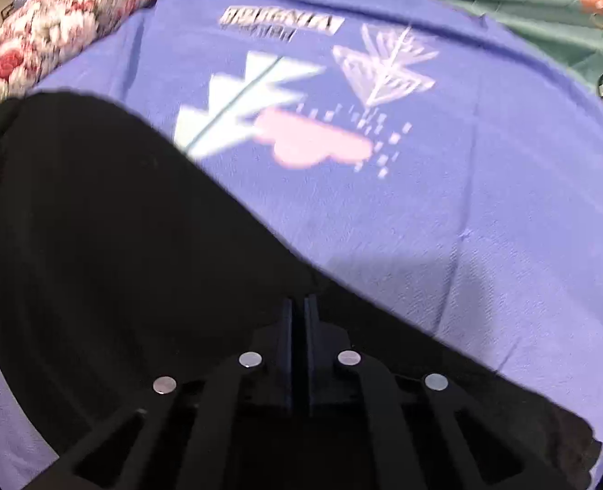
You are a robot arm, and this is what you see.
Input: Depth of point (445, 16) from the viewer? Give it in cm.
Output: The camera is 26.3 cm from point (445, 16).
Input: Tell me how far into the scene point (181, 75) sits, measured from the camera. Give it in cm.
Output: Approximately 22.7 cm.
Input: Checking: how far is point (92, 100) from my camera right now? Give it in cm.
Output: Maybe 18.9 cm.
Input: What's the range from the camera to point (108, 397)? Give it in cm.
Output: That's 9.7 cm.
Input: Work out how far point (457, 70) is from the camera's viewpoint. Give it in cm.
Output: Close to 22.7 cm.
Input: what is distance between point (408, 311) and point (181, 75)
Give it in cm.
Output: My estimate is 28.6 cm.
